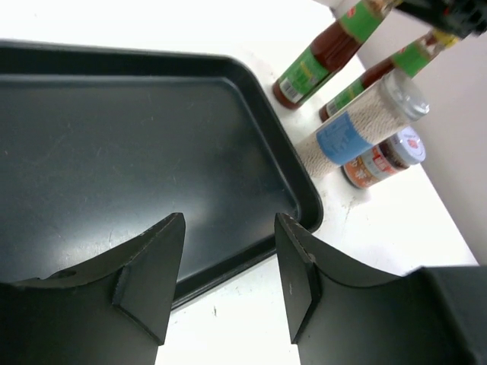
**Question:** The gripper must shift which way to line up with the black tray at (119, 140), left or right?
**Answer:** left

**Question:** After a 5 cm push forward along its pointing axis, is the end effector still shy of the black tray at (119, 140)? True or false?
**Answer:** true

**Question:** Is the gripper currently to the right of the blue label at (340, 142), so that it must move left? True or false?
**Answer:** false

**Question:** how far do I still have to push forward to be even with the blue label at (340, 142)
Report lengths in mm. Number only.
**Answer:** 177

